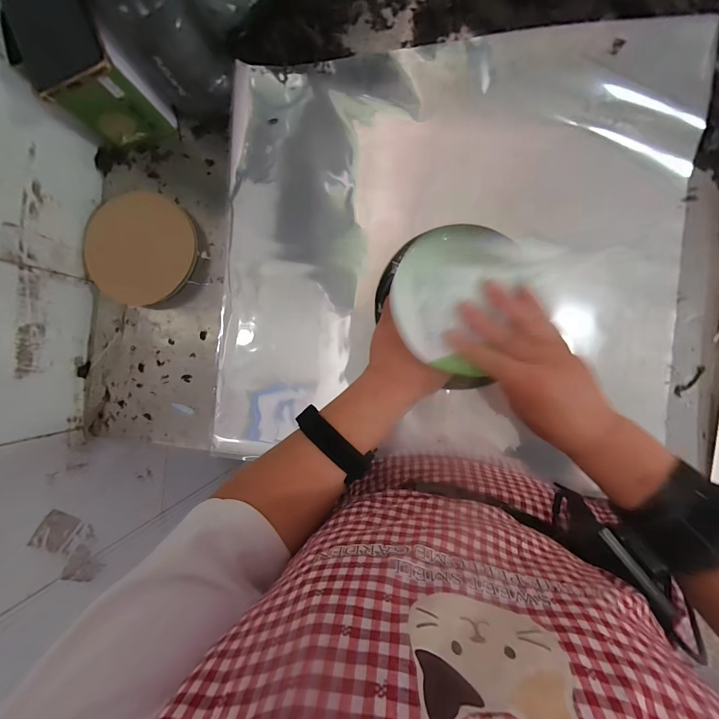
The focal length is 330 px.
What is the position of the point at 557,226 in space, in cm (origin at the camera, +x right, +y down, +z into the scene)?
(24.3, -16.3, 41.2)

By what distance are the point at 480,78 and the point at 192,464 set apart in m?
0.801

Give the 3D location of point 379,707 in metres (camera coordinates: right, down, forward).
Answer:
(0.007, 0.129, 0.124)

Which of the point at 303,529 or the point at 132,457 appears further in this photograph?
the point at 132,457

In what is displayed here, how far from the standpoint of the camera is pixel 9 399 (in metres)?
0.419

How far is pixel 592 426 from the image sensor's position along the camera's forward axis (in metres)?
0.254

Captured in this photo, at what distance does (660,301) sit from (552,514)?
26.6 cm

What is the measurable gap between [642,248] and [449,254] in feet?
0.886

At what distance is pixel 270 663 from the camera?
144 mm

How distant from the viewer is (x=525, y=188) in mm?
420

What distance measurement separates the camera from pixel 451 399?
1.386ft

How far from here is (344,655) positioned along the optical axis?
0.455 ft

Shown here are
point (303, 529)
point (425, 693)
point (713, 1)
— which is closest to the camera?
point (425, 693)

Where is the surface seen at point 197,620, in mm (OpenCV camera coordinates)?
(-95, 152, 195)

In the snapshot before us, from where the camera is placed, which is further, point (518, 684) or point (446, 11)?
point (446, 11)

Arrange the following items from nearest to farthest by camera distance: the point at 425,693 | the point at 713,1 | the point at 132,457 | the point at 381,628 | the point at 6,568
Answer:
the point at 425,693
the point at 381,628
the point at 713,1
the point at 6,568
the point at 132,457

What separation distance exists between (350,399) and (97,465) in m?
0.444

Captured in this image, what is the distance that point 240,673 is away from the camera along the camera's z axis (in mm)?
145

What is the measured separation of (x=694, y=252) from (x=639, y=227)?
0.060 metres

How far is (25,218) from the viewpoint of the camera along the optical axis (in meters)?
0.371

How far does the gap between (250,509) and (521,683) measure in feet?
0.601

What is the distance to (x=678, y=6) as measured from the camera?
33.9cm
